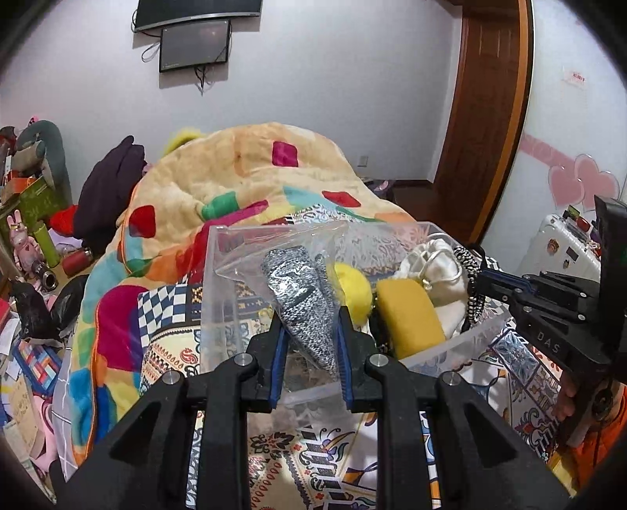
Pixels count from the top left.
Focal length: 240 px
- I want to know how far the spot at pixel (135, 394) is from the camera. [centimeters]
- 23.8 centimeters
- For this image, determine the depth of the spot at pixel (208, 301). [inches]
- 5.1 inches
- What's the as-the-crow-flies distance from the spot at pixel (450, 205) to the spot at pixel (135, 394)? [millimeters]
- 2454 millimeters
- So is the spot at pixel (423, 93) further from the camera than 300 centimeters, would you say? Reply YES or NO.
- NO
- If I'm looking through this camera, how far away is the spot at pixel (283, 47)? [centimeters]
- 106.2 centimeters
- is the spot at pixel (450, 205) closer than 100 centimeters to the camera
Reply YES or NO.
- NO
